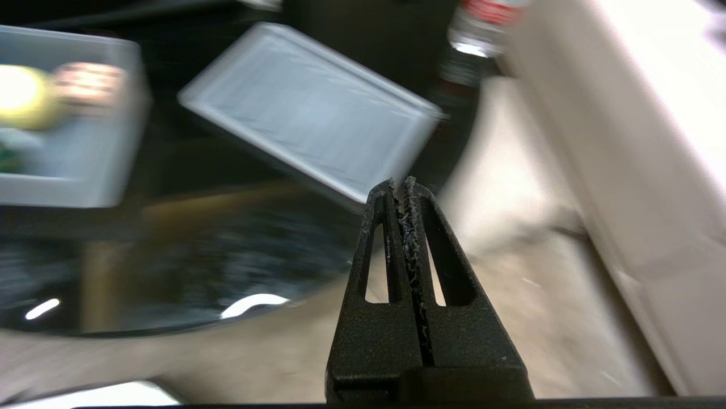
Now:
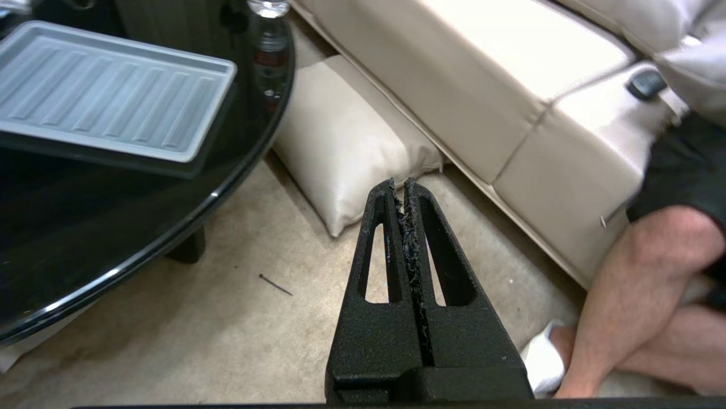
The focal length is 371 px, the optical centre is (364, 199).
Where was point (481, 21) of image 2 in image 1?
[698, 103]
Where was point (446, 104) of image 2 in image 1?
[612, 176]
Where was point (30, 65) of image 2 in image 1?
[257, 66]
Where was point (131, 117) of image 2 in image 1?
[325, 140]
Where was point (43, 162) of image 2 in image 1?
[250, 167]
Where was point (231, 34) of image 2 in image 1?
[427, 65]
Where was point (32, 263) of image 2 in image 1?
[228, 263]
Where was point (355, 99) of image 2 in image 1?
[510, 133]
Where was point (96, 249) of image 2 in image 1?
[276, 267]
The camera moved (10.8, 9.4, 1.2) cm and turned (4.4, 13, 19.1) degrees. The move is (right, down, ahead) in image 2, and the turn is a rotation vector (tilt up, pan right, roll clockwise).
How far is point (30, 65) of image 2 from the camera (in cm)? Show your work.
In image 1: (257, 66)
Lens distortion: small
Corrected for the turn = (257, 66) rotated by (-4.4, -13, -19.1) degrees = (125, 144)
Parallax in x = 125 - 30 = 95 px
Pixels from centre = 125 - 364 = -239 px
Depth = (focal length × move right - pixels from centre × move ahead) / parallax = (371 × 10.8 - (-239) × 1.2) / 95 = (4006.8 - (-286.8)) / 95 = 4293.6 / 95 = 45.2 cm
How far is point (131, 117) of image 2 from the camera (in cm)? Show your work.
In image 1: (325, 140)
Lens distortion: small
Corrected for the turn = (325, 140) rotated by (-4.4, -13, -19.1) degrees = (225, 197)
Parallax in x = 225 - 131 = 94 px
Pixels from centre = 225 - 364 = -139 px
Depth = (focal length × move right - pixels from centre × move ahead) / parallax = (371 × 10.8 - (-139) × 1.2) / 94 = (4006.8 - (-166.8)) / 94 = 4173.6 / 94 = 44.4 cm
